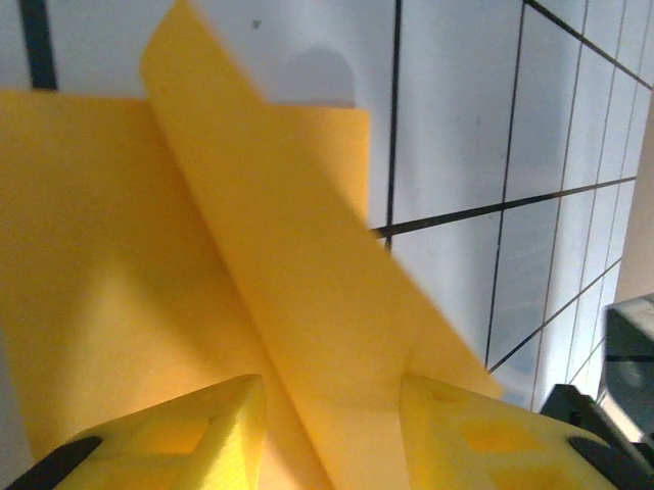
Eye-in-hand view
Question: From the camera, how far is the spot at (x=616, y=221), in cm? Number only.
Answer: 44.3

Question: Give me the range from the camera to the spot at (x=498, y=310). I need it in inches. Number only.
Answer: 9.2

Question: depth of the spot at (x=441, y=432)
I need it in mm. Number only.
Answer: 66

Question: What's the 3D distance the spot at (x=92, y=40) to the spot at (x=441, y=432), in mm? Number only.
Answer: 91

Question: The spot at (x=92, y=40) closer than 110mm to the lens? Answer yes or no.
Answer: Yes.

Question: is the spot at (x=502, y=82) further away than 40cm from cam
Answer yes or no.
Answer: No.

